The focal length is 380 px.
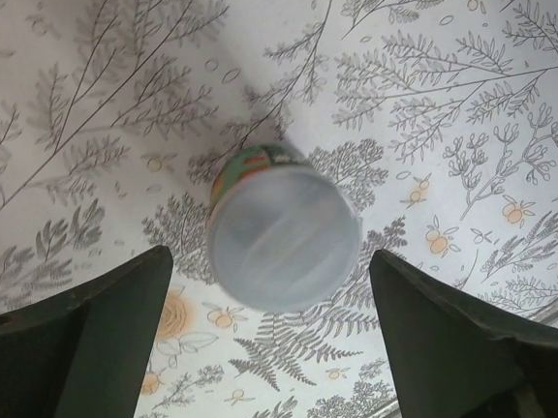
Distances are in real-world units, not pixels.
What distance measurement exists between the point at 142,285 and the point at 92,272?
12.6 centimetres

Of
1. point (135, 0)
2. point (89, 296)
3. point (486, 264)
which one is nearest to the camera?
point (89, 296)

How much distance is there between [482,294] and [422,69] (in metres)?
0.17

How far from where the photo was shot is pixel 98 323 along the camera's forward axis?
0.298ft

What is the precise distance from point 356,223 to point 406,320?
0.06 meters

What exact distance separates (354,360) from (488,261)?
12.2cm

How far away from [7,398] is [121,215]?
0.531 feet

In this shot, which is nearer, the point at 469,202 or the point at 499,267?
the point at 469,202

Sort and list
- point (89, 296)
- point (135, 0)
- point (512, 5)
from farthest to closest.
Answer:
1. point (512, 5)
2. point (135, 0)
3. point (89, 296)

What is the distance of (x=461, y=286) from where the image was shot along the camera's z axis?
27.6cm

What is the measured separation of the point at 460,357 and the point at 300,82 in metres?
0.17

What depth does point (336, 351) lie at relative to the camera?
0.912 feet

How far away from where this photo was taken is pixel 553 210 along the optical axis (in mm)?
265

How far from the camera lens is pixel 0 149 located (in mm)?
192

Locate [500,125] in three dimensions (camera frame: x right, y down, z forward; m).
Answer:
(0.139, -0.052, 0.235)

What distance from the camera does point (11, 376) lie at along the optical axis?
0.203ft

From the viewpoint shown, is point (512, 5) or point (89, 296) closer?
point (89, 296)

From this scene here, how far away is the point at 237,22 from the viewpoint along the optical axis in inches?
7.48

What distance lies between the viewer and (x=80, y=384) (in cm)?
8.3

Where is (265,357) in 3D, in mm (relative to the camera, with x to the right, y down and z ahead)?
(-9, 107, 269)

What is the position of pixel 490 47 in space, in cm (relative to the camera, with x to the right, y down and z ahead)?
(12.2, -9.3, 21.6)

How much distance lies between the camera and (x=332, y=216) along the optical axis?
0.16 meters

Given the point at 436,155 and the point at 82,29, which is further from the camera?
the point at 436,155
